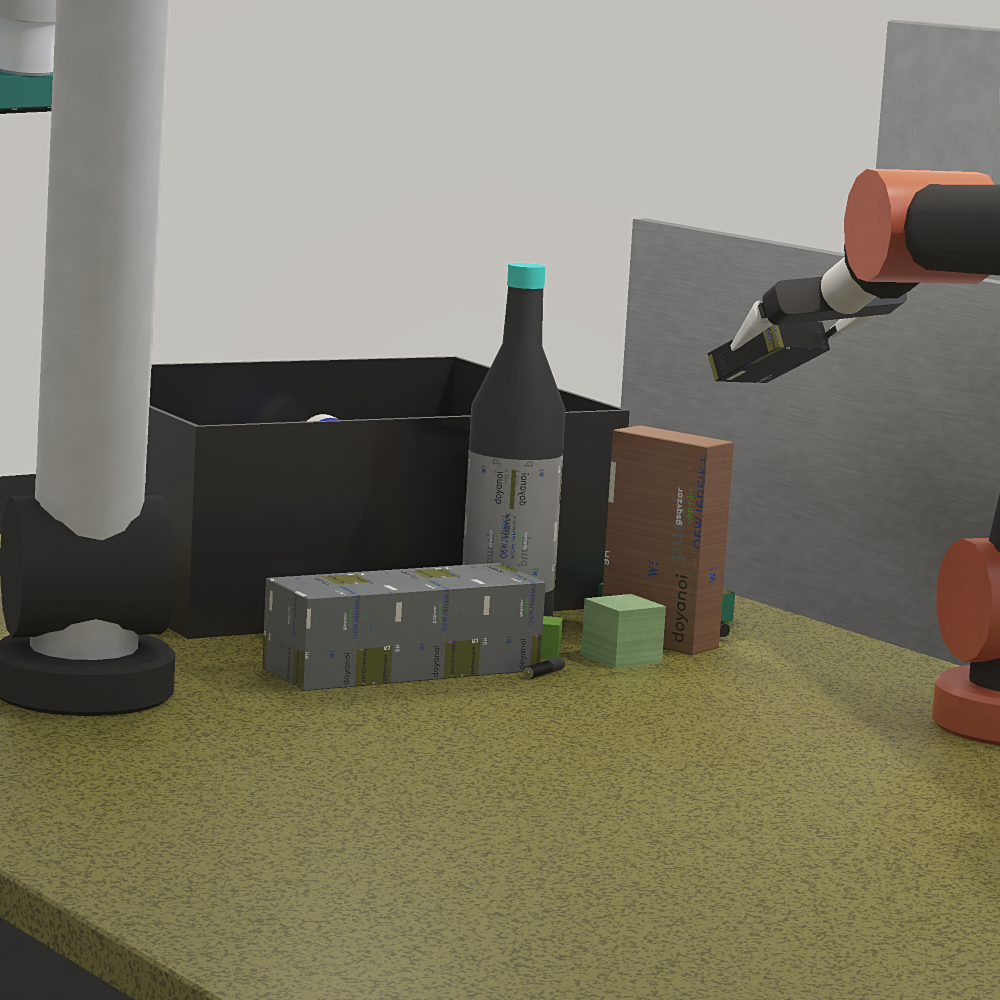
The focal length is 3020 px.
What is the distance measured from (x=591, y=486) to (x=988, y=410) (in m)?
0.423

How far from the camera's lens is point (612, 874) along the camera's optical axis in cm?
185.6

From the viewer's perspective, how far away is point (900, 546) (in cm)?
284.8

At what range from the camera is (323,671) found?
2250 mm

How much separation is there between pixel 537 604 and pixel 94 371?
421mm

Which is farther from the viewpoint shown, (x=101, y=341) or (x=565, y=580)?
(x=565, y=580)

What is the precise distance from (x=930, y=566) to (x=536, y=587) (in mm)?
614

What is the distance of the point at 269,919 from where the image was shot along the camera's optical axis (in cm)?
173.7

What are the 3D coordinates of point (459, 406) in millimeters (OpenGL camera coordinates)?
(-37, 86, -2794)

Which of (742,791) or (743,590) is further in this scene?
(743,590)

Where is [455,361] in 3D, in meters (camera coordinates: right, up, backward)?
(-0.041, 0.128, -2.796)

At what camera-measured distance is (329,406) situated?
8.996 feet

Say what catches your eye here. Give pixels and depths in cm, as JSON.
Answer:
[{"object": "block", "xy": [623, 630], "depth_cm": 236.6}, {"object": "battery", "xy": [543, 668], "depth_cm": 232.5}]

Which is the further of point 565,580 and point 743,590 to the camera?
point 743,590

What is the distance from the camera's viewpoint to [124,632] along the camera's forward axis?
2.172m

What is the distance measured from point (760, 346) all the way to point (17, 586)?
0.788 m

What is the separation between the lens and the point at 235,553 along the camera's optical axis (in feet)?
7.836

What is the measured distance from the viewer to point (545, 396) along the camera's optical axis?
2405 millimetres
